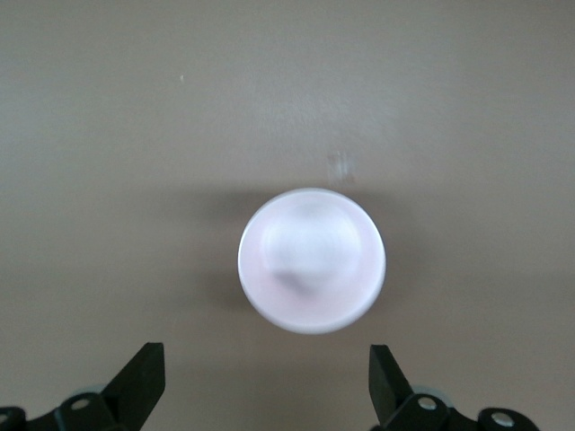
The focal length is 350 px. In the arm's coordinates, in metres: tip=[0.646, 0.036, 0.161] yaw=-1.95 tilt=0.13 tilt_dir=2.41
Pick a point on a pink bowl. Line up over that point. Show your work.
Pink bowl: pixel (311, 260)
Going straight down, the gripper lands at: (287, 249)
Error right in the image ~ 0.022 m
Error up in the image ~ -0.013 m
Image right, in the arm's axes = (cos(yaw), sin(yaw)) = (cos(-1.95), sin(-1.95)) = (-0.370, -0.929)
Image up, in the arm's axes = (-sin(yaw), cos(yaw)) = (0.929, -0.370)
Move = error right * image right + error up * image up = 0.022 * (-0.370, -0.929) + (-0.013) * (0.929, -0.370) = (-0.020, -0.016) m
New position = tip + move = (0.646, 0.036) + (-0.020, -0.016) = (0.626, 0.020) m
Length of the move = sqrt((-0.020)**2 + (-0.016)**2) = 0.026 m
Lined up to begin with (within 0.02 m)? 0.026 >= 0.02, so no
